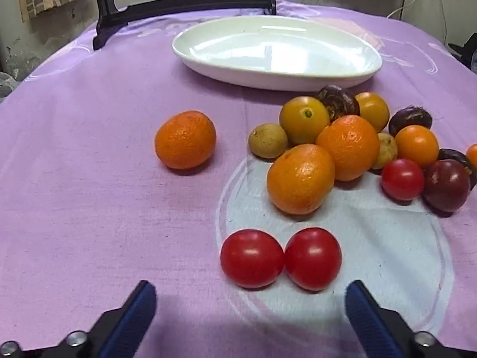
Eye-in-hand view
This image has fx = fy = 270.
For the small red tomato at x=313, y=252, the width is 3 centimetres.
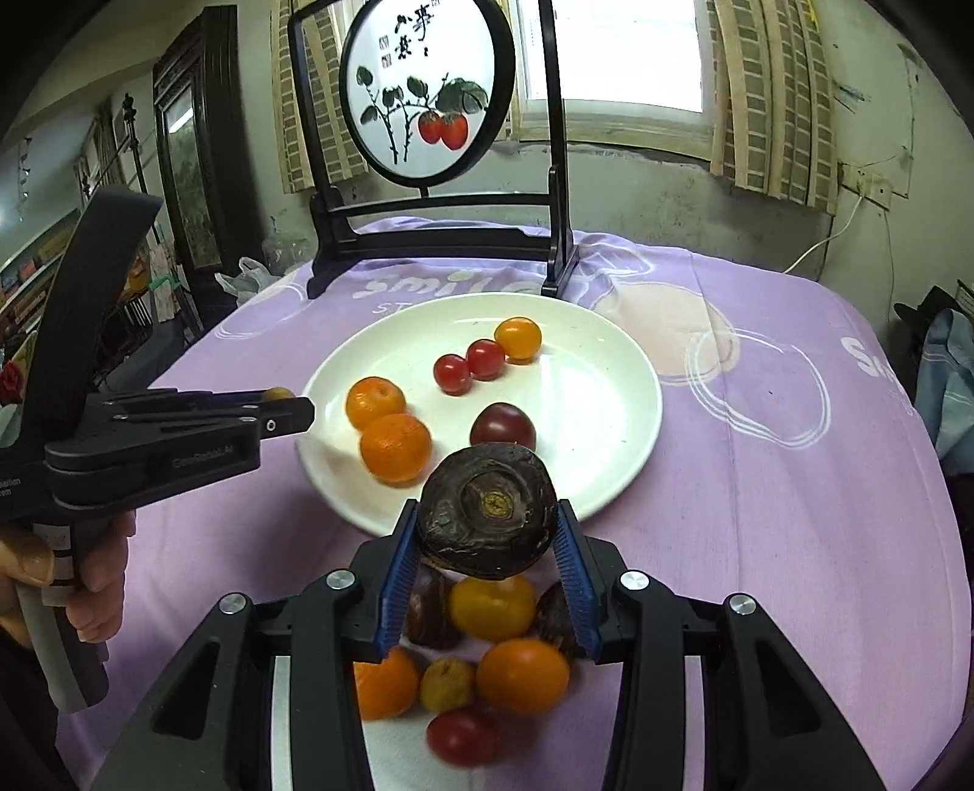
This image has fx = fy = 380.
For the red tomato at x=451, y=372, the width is 3 centimetres.
